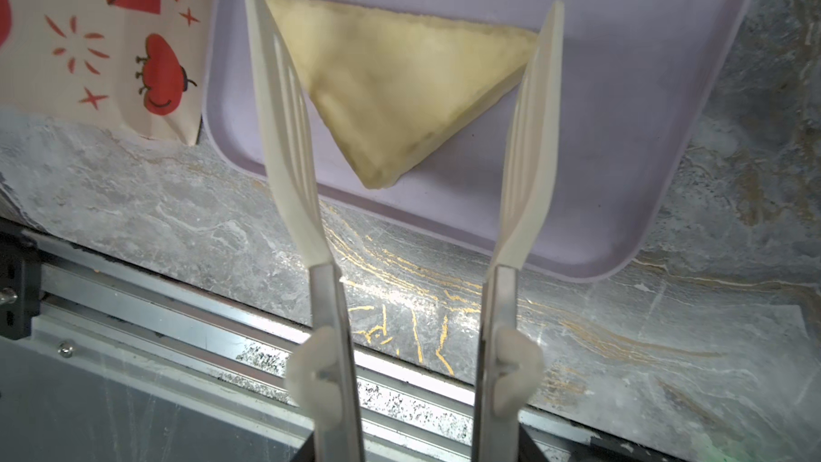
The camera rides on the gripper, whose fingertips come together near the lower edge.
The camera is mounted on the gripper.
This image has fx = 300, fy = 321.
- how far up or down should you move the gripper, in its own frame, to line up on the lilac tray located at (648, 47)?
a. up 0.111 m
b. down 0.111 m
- a
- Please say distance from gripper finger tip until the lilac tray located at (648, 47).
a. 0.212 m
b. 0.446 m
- a
